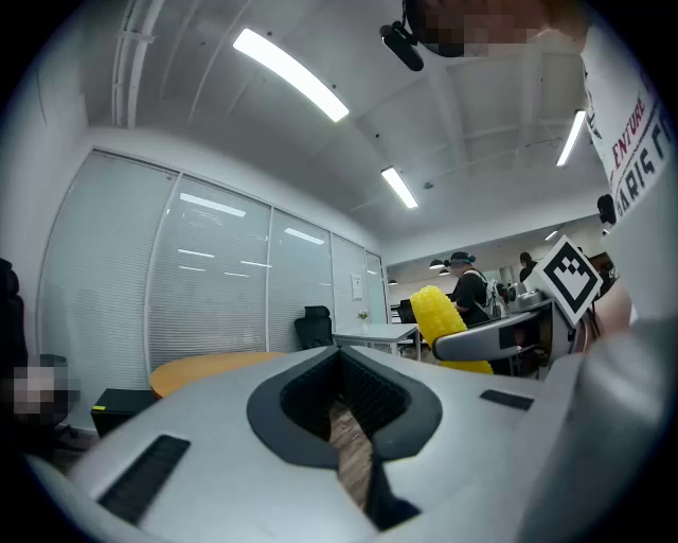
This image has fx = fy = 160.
range to the spot at 402,273 (m)	5.32
estimated depth of the spot at 444,164 (m)	2.48
the spot at 417,230 depth value (m)	3.72
extra camera distance the spot at 342,299 compared to the spot at 202,373 (m)	1.87
measured distance the spot at 402,273 to the spot at 444,164 (m)	3.59
depth reading for the spot at 293,250 (m)	1.99
